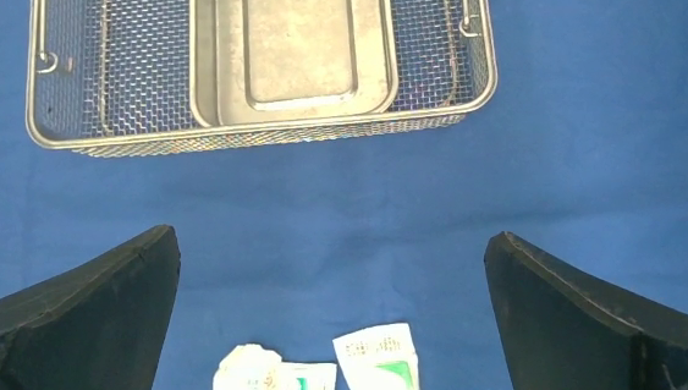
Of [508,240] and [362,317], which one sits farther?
[362,317]

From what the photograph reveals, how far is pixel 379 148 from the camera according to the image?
431 millimetres

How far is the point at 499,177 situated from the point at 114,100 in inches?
13.15

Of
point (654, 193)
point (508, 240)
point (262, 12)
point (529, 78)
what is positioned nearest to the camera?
point (508, 240)

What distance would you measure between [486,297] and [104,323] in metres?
0.340

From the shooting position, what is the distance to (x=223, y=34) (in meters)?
0.458

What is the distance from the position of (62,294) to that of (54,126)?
0.376m

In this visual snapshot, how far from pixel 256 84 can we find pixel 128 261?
348 millimetres

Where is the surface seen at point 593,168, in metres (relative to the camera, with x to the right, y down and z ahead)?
(0.192, -0.021, 0.406)

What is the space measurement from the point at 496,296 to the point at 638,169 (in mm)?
323

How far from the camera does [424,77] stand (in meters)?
0.435

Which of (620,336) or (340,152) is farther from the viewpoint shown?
(340,152)

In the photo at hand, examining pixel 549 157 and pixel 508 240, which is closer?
pixel 508 240

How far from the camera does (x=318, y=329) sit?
41.0cm

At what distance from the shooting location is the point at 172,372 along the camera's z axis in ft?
1.369

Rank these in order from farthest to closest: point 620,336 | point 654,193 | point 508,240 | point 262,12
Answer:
point 262,12, point 654,193, point 508,240, point 620,336

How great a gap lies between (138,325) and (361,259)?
0.302 m

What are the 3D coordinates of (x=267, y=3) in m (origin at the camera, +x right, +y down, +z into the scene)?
(-0.068, -0.168, 0.458)

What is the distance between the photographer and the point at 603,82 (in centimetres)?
42.0

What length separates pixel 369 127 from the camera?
15.85 inches

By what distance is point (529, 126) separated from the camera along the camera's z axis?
1.375 ft

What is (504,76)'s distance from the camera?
429mm

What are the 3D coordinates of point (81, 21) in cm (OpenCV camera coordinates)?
(-23.6, -15.6, 46.5)
